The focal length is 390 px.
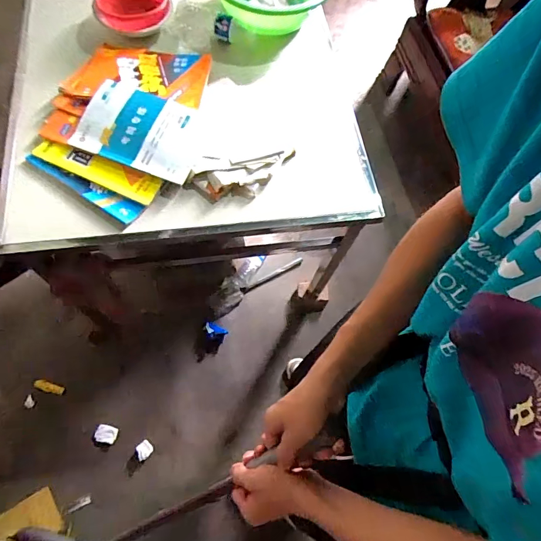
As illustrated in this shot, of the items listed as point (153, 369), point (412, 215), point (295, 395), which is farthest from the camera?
point (412, 215)

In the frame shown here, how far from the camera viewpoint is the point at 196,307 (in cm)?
132.7

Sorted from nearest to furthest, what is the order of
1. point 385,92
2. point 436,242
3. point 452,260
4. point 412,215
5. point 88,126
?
point 452,260 → point 436,242 → point 88,126 → point 412,215 → point 385,92

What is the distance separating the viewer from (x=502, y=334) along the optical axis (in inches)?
10.87

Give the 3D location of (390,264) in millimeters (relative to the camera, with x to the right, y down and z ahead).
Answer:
(127, -7, 412)

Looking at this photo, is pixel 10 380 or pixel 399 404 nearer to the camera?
pixel 399 404

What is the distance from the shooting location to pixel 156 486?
111.7 centimetres

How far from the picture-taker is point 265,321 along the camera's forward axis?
137.9 cm

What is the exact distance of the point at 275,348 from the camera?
1354mm

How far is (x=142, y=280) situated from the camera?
4.085 ft

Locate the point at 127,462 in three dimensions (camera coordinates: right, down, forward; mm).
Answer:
(-421, 567, 1151)

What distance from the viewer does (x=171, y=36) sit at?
104.5 centimetres

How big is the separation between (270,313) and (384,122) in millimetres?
1081

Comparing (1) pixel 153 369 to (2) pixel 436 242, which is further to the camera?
(1) pixel 153 369

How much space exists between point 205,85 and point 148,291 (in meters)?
0.64

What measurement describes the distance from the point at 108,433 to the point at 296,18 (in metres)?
1.27

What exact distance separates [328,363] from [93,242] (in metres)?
0.58

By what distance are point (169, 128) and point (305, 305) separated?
2.471 ft

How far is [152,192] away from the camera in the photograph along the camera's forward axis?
2.706 ft

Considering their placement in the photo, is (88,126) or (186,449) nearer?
(88,126)

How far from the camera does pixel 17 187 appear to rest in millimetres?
813

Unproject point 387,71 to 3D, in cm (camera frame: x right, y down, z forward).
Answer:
(52.2, -88.9, 174.2)

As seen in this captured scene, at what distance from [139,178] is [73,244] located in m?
0.19
